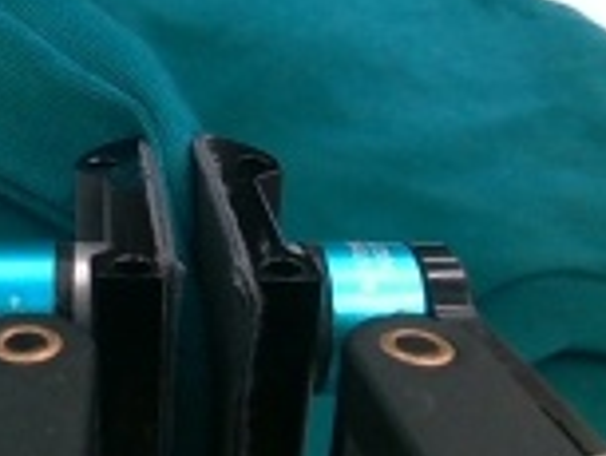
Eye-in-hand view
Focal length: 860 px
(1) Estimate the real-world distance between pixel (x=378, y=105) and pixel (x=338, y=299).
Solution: 0.173 m
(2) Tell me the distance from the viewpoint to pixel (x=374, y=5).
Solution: 0.287 m
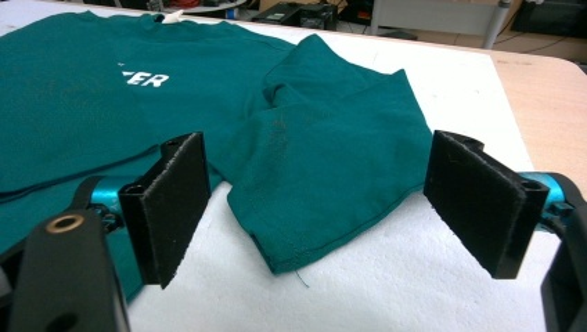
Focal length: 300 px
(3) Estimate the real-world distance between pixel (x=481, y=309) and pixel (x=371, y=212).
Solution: 0.062 m
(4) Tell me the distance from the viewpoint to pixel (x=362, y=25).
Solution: 2.109 m
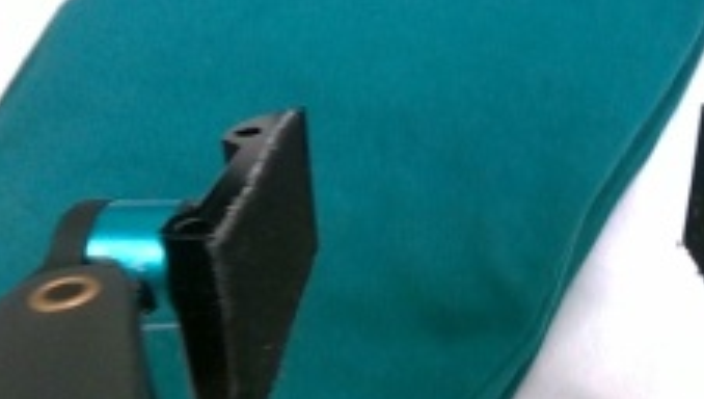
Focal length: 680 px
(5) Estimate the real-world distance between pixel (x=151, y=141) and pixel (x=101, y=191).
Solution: 0.020 m
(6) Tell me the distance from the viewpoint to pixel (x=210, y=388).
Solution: 0.085 m
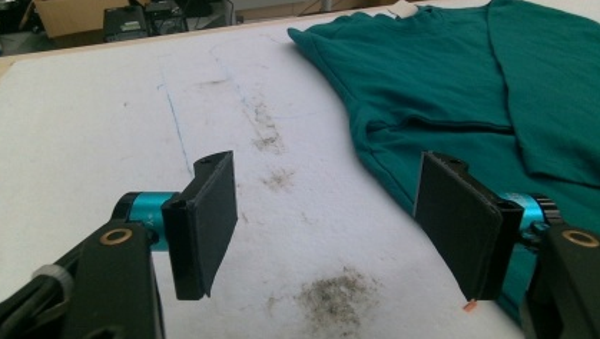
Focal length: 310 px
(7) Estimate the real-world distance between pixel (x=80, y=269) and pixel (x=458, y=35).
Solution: 0.396 m
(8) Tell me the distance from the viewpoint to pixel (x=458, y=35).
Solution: 0.342 m
